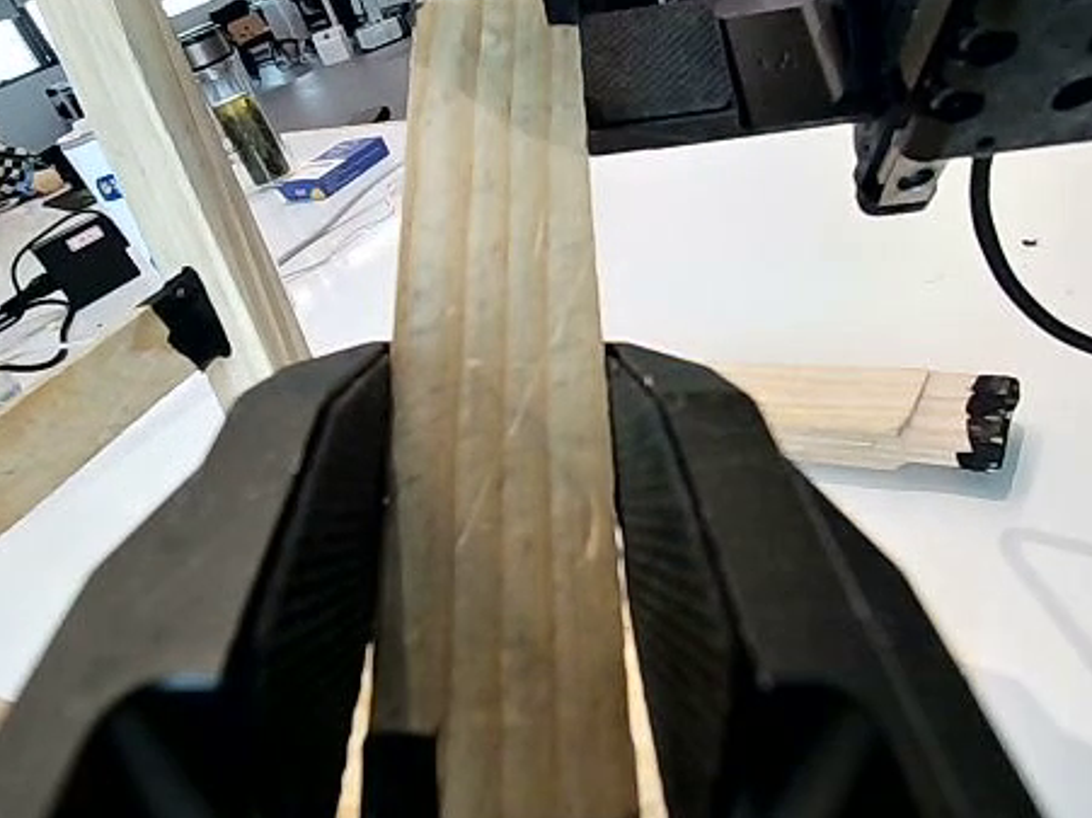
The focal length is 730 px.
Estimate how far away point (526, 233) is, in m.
0.100
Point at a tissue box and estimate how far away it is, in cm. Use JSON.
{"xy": [337, 165], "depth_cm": 77.0}
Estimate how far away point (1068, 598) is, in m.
0.195
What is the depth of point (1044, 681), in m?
0.181
